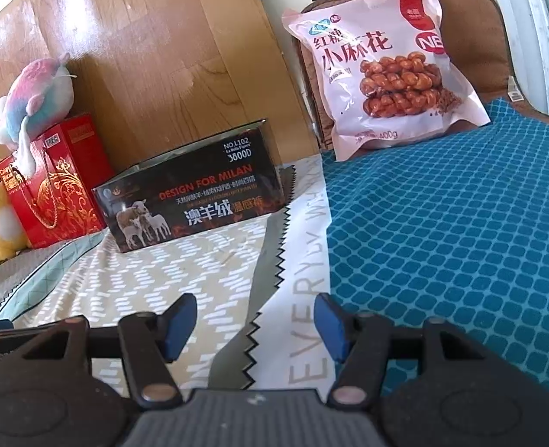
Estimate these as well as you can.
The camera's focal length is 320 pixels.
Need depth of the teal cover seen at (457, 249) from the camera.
17.8 centimeters
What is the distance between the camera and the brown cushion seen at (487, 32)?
38.1 centimeters
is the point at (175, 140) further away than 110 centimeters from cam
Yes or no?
no
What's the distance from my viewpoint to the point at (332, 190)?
30.4 centimeters
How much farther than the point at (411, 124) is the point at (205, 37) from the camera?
8.5 centimeters
